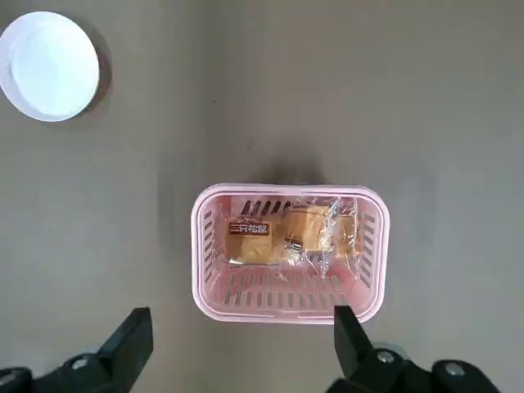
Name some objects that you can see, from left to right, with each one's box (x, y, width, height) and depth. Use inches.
1. white plate: [0, 11, 99, 111], 22.3 in
2. pink plastic basket: [192, 184, 198, 140], 20.4 in
3. packaged bread: [226, 217, 52, 47], 19.9 in
4. packaged bread: [278, 206, 53, 46], 18.5 in
5. packaged bread: [334, 215, 22, 42], 19.2 in

